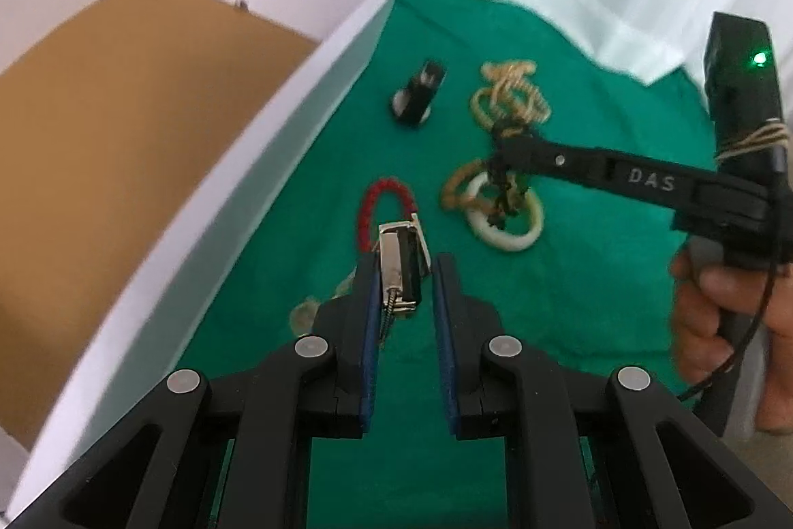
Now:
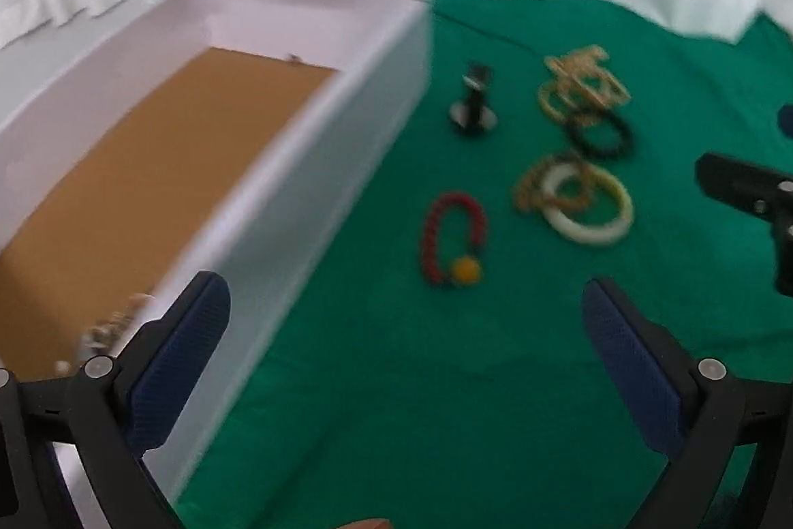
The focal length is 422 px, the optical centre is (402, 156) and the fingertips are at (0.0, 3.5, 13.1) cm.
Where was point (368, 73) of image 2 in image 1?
[340, 52]
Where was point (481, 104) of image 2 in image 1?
[428, 101]
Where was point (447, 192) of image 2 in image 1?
[383, 177]
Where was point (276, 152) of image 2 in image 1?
[255, 122]
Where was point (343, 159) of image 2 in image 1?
[300, 129]
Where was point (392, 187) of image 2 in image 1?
[331, 162]
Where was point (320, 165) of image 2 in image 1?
[285, 134]
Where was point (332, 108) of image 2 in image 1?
[307, 84]
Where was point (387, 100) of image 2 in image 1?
[342, 76]
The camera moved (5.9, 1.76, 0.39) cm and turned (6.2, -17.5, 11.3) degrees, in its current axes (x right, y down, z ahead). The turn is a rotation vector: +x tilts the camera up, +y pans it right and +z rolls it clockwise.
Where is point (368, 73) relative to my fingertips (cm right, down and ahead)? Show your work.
Match in image 1: (340, 52)
Lens distortion: small
With the camera's turn undone = (340, 52) rotated by (-6.2, 17.5, -11.3) degrees = (455, 101)
Parallax in x = 455 - 368 = 87 px
Pixels from centre = 455 - 402 = 53 px
Depth = (focal length * move right - pixels from centre * move ahead) / parallax = (422 * 5.9 - 53 * 0.39) / 87 = (2489.8 - 20.67) / 87 = 2469.13 / 87 = 28.4 cm
Right of the camera = (x - centre x) * depth / focal length = (368 - 402) * 28.4 / 422 = -2.3 cm
Down from the camera = (y - centre y) * depth / focal length = (73 - 156) * 28.4 / 422 = -5.6 cm
Offset = (right, down, depth) - fingertips = (-2.3, -5.6, 28.4) - (0.0, 3.5, 13.1) = (-2.3, -9.1, 15.3) cm
Would the fingertips close on that exact spot? no
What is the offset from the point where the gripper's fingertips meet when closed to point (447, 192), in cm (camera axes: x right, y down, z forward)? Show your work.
Match in image 1: (383, 177)
Lens distortion: small
With the camera's turn undone = (383, 177) rotated by (-6.2, 17.5, -11.3) degrees = (524, 215)
Parallax in x = 524 - 447 = 77 px
Pixels from centre = 524 - 402 = 122 px
Depth = (focal length * move right - pixels from centre * move ahead) / parallax = (422 * 5.9 - 122 * 0.39) / 77 = (2489.8 - 47.58) / 77 = 2442.22 / 77 = 31.7 cm
Right of the camera = (x - centre x) * depth / focal length = (447 - 402) * 31.7 / 422 = 3.4 cm
Down from the camera = (y - centre y) * depth / focal length = (192 - 156) * 31.7 / 422 = 2.7 cm
Offset = (right, down, depth) - fingertips = (3.4, 2.7, 31.7) - (0.0, 3.5, 13.1) = (3.4, -0.8, 18.6) cm
Would the fingertips close on that exact spot? no
